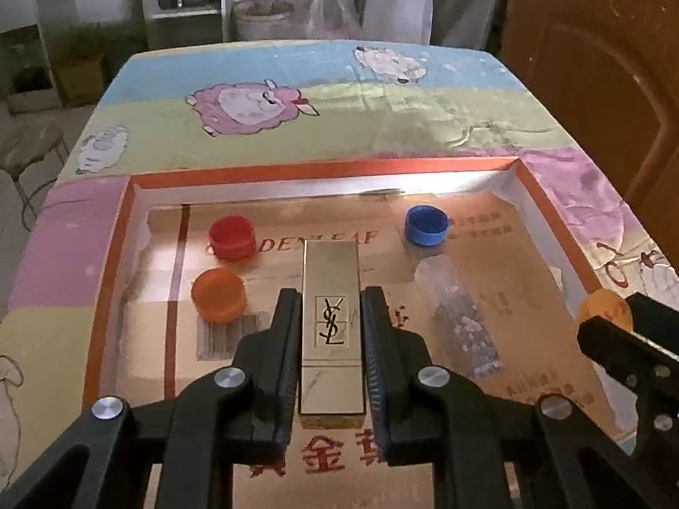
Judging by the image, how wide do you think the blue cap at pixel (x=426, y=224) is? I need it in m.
I'd say 0.031 m.
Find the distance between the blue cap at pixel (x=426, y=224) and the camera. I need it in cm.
26.6 cm from the camera.
